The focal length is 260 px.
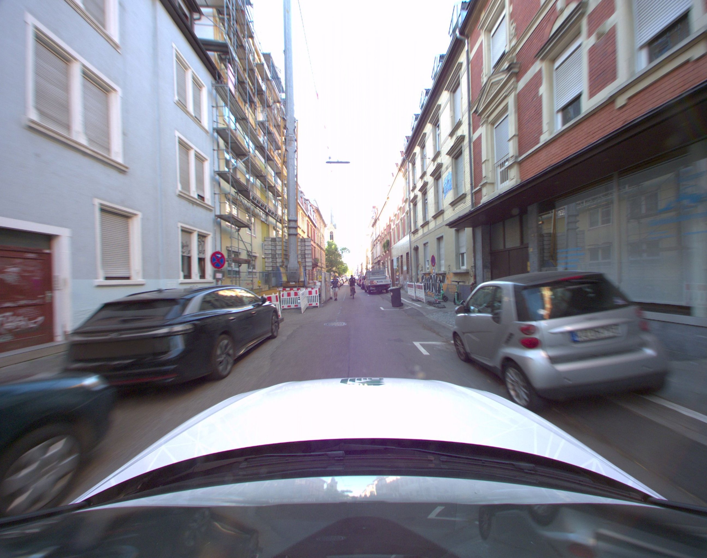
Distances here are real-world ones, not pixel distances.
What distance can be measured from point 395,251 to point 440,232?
16.3 m

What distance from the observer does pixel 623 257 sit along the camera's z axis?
5731 millimetres

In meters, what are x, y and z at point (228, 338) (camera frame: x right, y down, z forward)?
(-2.25, 1.05, 4.57)

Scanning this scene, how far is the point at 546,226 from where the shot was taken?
7612mm

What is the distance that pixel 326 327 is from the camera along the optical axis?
834cm

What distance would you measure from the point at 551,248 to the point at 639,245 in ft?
7.29

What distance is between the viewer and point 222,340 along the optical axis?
4.38 meters

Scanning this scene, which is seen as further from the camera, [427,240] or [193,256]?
[427,240]

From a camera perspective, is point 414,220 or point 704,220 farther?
point 414,220

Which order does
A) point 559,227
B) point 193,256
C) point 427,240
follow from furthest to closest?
point 427,240 > point 193,256 > point 559,227

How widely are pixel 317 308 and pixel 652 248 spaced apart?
464 inches

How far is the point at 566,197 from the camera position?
23.4 feet

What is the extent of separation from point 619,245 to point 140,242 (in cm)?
1283

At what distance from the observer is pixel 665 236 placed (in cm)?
496

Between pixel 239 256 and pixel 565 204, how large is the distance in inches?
595

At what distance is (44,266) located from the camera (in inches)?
232

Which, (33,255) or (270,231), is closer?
(33,255)

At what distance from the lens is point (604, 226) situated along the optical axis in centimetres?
617

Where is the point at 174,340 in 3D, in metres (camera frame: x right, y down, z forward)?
(-2.49, 0.84, 3.58)

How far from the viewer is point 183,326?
3648mm

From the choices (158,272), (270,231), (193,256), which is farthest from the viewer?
(270,231)

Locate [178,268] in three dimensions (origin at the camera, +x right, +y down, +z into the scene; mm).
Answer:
(-6698, -331, 9869)

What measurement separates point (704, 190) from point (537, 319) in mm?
4127
